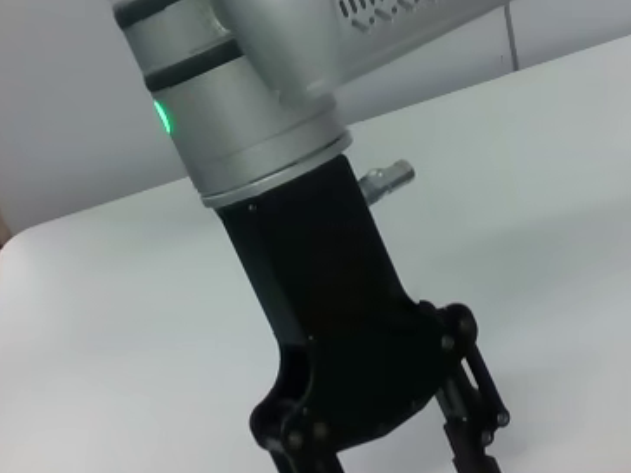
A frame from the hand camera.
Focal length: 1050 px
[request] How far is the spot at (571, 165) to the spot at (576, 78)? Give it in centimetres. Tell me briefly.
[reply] The distance from the spot at (571, 165) to the spot at (576, 78) is 10.7 cm.
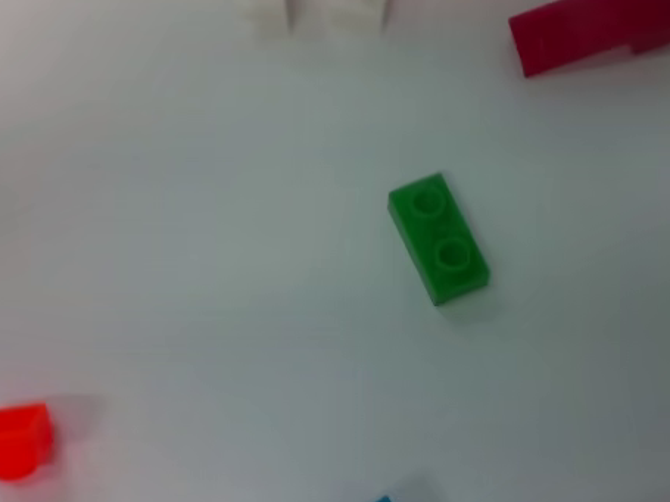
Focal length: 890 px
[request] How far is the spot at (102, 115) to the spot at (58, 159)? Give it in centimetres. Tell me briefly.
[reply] The distance from the spot at (102, 115) to the spot at (58, 159) is 1.7 cm.
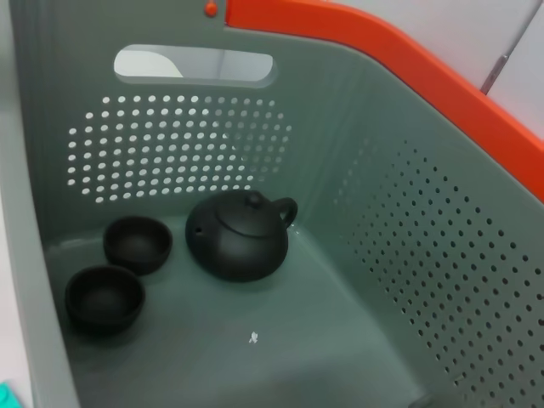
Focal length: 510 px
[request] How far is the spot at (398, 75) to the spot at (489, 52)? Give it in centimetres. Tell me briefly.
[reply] The distance from the spot at (398, 75) to the spot at (489, 52) is 6.0 cm.
